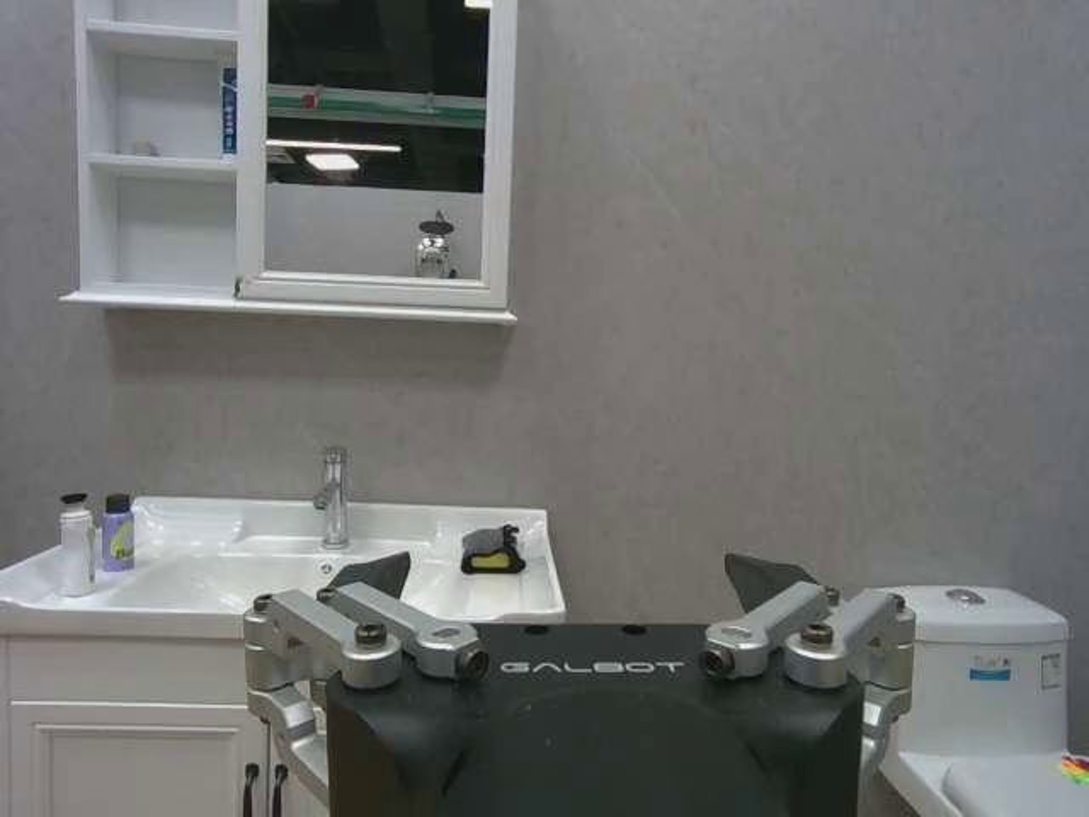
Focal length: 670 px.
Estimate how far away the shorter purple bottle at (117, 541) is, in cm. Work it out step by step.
Physical size ≈ 12.6 cm
Edge pixels: (117, 494), (117, 571)
Size in pixels = 571 - 494 = 77 px
Distance from the camera = focal length * physical size / size in pixels = 670 * 12.6 / 77 = 109.6 cm
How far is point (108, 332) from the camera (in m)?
1.259
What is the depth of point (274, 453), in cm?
129.8
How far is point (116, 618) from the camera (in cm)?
85.0
